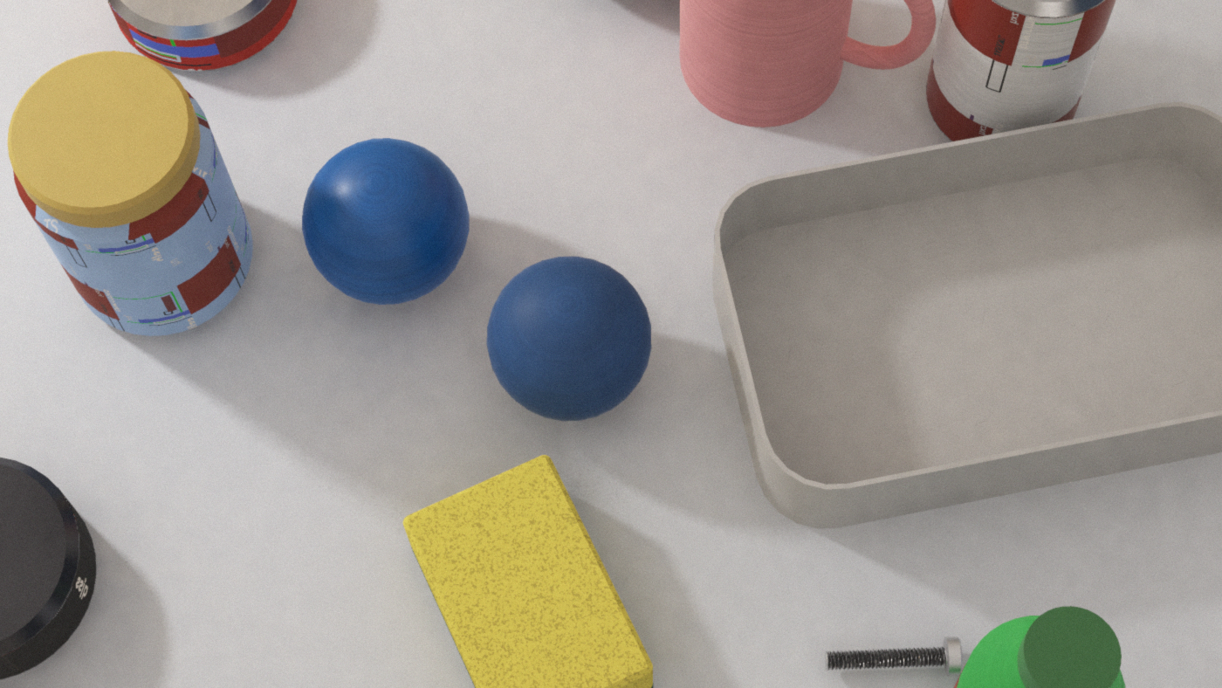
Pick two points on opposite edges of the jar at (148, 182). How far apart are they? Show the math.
Physical size ≈ 7.5 cm
Endpoints: (48, 243), (216, 142)
Apparent size = √((216 − 48)² + (243 − 142)²) = 196 px
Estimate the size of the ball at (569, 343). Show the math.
Physical size ≈ 6.5 cm
Endpoints: (569, 257), (569, 420)
Apparent size = 420 − 257 = 163 px
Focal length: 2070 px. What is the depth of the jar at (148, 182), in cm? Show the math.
Distance from the camera = focal length × physical size ÷ apparent size = 2070 × 7.5 ÷ 196 = 79.2 cm
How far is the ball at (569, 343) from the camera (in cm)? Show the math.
Distance from the camera = focal length × physical size ÷ apparent size = 2070 × 6.5 ÷ 163 = 82.5 cm
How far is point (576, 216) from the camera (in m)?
0.897
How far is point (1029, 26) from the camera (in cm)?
80.1
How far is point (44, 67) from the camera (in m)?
0.934
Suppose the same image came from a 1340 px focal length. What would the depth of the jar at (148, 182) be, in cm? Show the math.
Distance from the camera = focal length × physical size ÷ apparent size = 1340 × 7.5 ÷ 196 = 51.3 cm
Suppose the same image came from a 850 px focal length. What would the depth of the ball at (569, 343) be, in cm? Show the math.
Distance from the camera = focal length × physical size ÷ apparent size = 850 × 6.5 ÷ 163 = 33.9 cm
